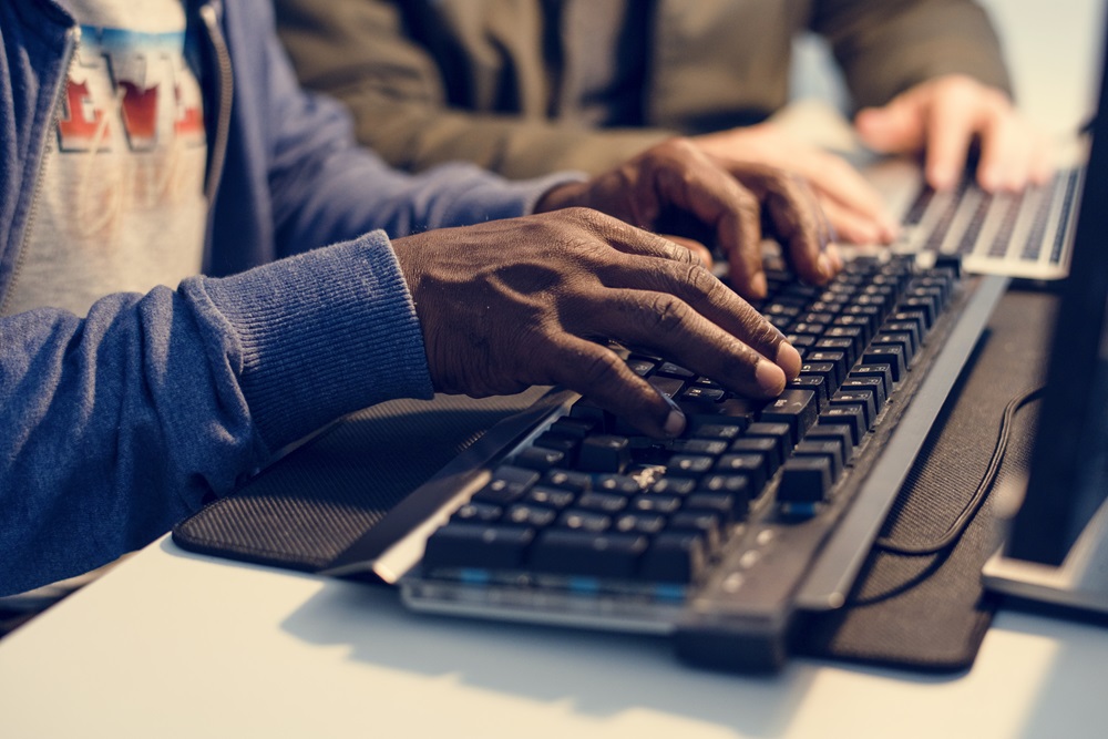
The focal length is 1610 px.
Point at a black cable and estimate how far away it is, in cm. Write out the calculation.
Pixel: (977, 493)
Edges: (915, 555), (1042, 389)
Apparent span = √((1042 − 915)² + (555 − 389)²) = 209 px
Actual span ≈ 8.1 cm
Depth = focal length × actual span / apparent span = 1610 × 8.1 / 209 = 62.4 cm
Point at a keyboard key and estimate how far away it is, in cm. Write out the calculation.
Pixel: (587, 553)
Edges: (530, 552), (642, 554)
Apparent span = √((642 − 530)² + (554 − 552)²) = 112 px
Actual span ≈ 3.8 cm
Depth = focal length × actual span / apparent span = 1610 × 3.8 / 112 = 54.6 cm
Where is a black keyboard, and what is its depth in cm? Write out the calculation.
Pixel: (703, 484)
Edges: (423, 608), (964, 298)
Apparent span = √((964 − 423)² + (608 − 298)²) = 624 px
Actual span ≈ 22.4 cm
Depth = focal length × actual span / apparent span = 1610 × 22.4 / 624 = 57.8 cm
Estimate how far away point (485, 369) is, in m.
0.685
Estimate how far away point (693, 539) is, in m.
0.536
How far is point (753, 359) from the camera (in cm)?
65.3
